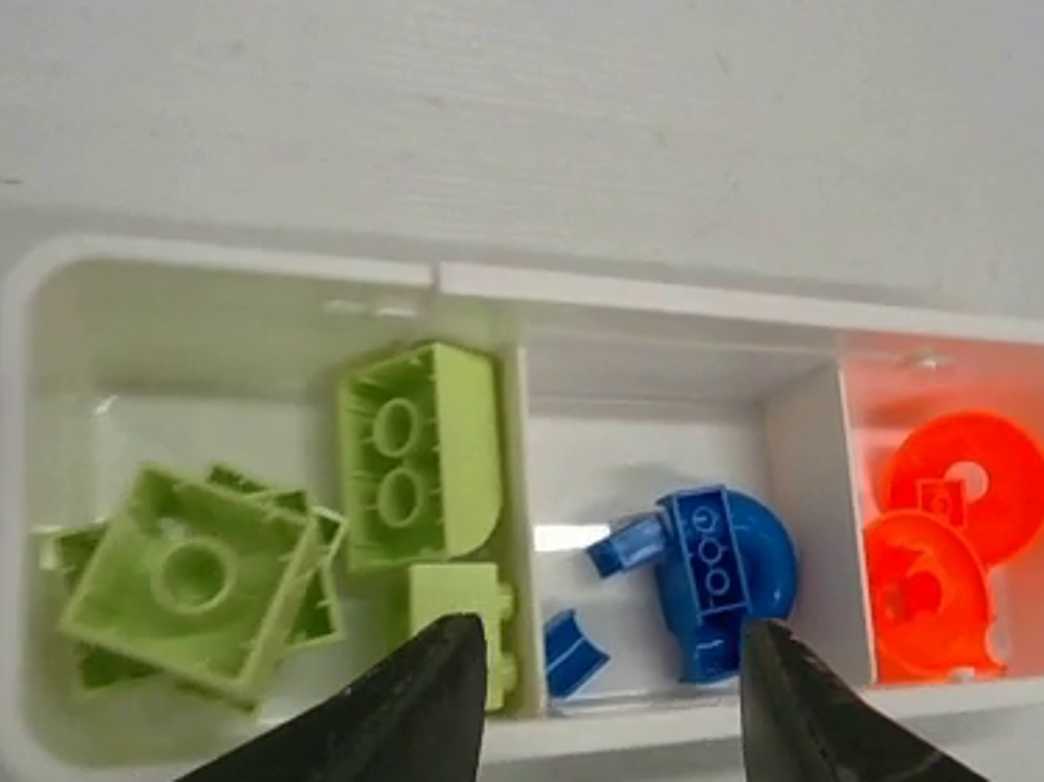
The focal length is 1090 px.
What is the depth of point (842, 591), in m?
0.278
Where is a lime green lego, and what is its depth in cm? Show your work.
Position in the image: (418, 410)
Endpoints: (414, 350), (427, 561)
Apparent span = √((427 - 414)² + (561 - 350)²) = 211 px
Real span ≈ 4.7 cm
Depth = focal length × real span / apparent span = 1090 × 4.7 / 211 = 24.3 cm
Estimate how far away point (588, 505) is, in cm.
28.6
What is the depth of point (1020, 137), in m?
0.385
